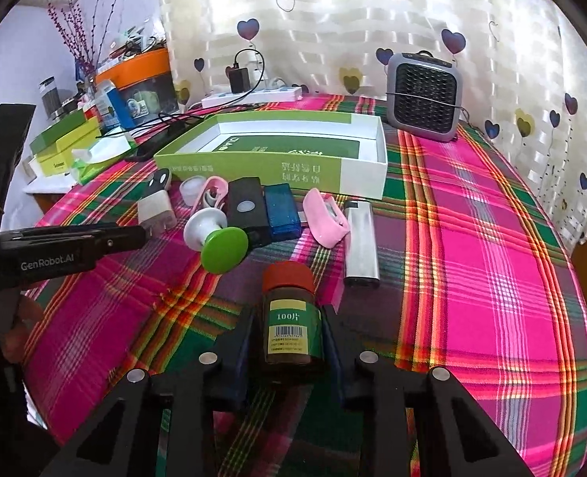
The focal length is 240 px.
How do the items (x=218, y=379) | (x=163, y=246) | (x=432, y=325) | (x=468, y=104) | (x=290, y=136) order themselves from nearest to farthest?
(x=218, y=379) → (x=432, y=325) → (x=163, y=246) → (x=290, y=136) → (x=468, y=104)

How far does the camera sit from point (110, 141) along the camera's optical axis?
0.33m

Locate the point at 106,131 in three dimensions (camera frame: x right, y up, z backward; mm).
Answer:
(-578, 346, -540)

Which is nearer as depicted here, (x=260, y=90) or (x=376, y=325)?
(x=376, y=325)

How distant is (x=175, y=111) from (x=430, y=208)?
2.337 ft

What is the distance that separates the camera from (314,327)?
0.09 m

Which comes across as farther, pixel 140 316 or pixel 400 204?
pixel 400 204

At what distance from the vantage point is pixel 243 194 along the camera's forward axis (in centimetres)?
17.9

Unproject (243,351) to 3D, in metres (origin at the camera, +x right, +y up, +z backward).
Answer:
(-0.018, -0.040, -0.078)

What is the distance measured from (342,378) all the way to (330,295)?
0.07m

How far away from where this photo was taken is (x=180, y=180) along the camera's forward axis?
0.24 metres

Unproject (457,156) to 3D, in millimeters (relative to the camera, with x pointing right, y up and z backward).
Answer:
(232, 119, -274)

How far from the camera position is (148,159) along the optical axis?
321mm

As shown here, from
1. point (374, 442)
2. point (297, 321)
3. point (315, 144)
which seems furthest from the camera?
point (315, 144)

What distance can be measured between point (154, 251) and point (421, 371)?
0.652 ft

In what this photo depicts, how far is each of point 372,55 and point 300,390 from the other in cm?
63.4

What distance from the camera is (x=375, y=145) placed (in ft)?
0.93

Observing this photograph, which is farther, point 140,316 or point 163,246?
point 163,246

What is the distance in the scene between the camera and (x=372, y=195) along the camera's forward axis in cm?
19.8

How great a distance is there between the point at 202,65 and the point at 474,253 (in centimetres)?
77.9

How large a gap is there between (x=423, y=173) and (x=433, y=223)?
0.279 feet

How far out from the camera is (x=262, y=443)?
0.08m

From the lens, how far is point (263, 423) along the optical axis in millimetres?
86
